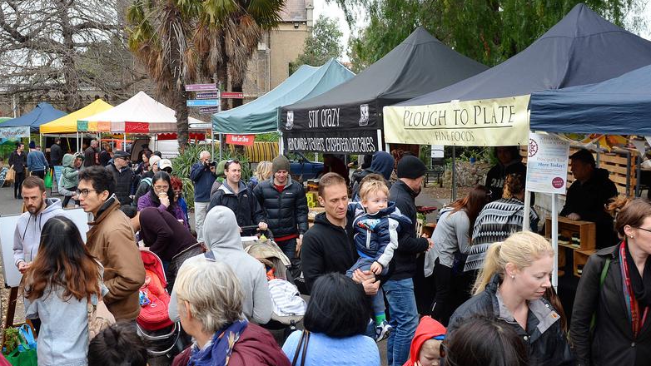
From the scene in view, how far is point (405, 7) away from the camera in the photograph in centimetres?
1227

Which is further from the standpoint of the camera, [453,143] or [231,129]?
[231,129]

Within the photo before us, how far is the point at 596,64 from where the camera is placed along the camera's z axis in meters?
6.21

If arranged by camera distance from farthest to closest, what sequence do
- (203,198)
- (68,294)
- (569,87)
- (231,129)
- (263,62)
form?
(263,62) → (231,129) → (203,198) → (569,87) → (68,294)

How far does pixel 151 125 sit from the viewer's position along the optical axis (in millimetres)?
17755

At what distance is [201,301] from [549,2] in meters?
8.30

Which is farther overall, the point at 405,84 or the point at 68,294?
the point at 405,84

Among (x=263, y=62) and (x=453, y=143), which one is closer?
(x=453, y=143)

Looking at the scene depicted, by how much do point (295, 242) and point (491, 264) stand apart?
4903 millimetres

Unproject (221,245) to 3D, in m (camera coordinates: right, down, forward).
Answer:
(-0.65, 0.38, 3.97)

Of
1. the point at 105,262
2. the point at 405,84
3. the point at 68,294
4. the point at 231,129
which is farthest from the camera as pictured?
the point at 231,129

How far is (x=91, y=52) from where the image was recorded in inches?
1064

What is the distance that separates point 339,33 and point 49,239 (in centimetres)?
4359

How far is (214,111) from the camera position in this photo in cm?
2012

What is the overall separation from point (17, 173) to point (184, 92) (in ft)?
20.2

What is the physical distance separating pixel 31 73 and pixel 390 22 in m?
19.2

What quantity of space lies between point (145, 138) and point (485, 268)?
19.0 metres

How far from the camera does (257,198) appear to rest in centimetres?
767

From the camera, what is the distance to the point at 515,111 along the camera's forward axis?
565 cm

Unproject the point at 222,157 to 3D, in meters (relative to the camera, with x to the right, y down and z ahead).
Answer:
(-2.70, -0.67, 16.80)

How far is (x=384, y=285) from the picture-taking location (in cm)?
511

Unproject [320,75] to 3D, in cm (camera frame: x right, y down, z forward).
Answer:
(-11, -238, 1408)

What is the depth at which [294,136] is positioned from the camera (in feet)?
34.0
